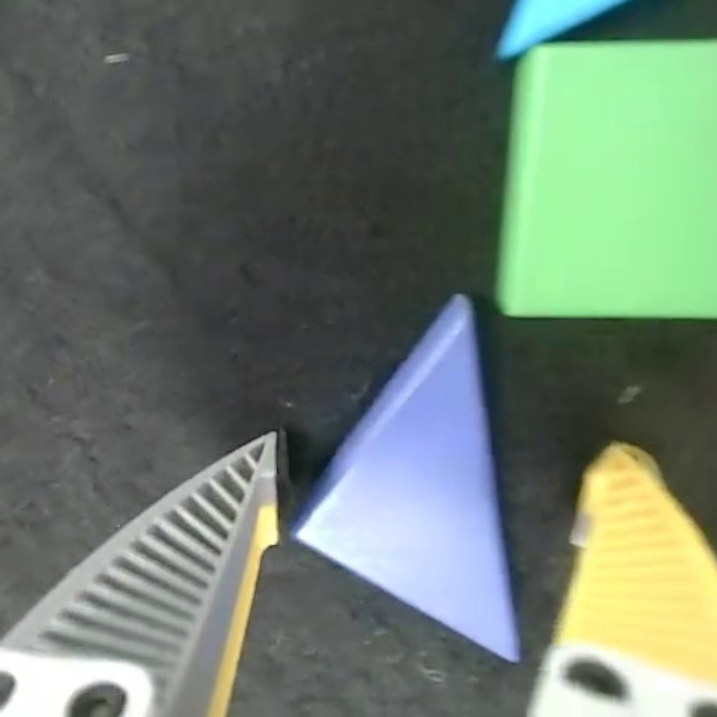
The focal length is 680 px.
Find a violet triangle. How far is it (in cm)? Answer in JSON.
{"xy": [424, 502], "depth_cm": 10.6}
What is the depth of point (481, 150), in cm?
8.7
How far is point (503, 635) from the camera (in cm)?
11.4
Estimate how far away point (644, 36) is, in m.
0.084
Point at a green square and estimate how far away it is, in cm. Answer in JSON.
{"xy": [641, 178], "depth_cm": 8.6}
